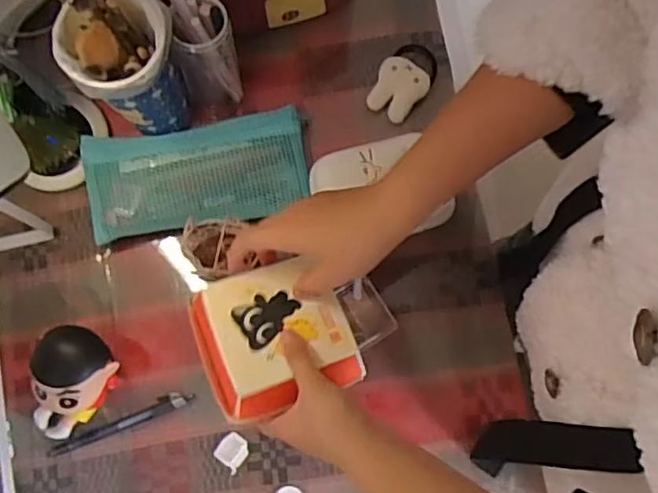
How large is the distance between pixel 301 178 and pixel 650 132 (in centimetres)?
40.8

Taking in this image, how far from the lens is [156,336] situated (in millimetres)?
594

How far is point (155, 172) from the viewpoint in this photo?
0.58 meters

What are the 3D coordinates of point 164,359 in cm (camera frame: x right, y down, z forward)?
(-15.5, 10.7, 58.7)

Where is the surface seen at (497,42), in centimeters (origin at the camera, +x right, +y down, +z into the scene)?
(9.7, -11.8, 35.9)

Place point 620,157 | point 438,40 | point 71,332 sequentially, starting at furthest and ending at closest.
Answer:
1. point 438,40
2. point 71,332
3. point 620,157

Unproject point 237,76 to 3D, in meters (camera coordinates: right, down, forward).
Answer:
(-0.088, -0.164, 0.601)

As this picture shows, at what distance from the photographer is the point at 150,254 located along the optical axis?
23.88 inches

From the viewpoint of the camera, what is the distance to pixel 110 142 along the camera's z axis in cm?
59.1

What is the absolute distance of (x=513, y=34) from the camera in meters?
0.35

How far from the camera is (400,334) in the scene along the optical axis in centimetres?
58.8

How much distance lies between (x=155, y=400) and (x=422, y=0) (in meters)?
0.49

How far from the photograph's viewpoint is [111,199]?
57.5 cm

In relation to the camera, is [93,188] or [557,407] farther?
[93,188]

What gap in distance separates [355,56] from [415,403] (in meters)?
0.35

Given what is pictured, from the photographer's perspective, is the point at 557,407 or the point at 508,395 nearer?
the point at 557,407

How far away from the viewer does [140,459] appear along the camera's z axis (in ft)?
1.86

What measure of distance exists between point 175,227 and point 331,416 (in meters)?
0.25

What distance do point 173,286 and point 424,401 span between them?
0.26 m

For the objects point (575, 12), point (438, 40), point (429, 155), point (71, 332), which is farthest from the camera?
point (438, 40)

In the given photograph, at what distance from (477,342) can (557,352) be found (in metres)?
0.16

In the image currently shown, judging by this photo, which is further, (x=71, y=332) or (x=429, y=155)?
(x=71, y=332)

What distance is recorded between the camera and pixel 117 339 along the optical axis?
592mm
